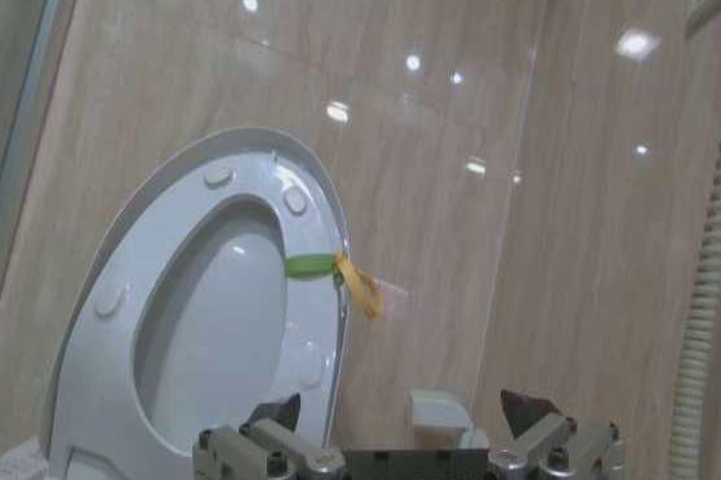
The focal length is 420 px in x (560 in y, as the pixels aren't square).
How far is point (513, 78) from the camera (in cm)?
101.1
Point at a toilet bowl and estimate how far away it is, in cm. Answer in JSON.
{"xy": [192, 329], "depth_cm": 65.3}
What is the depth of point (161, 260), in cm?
61.5
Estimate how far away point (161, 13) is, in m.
0.953
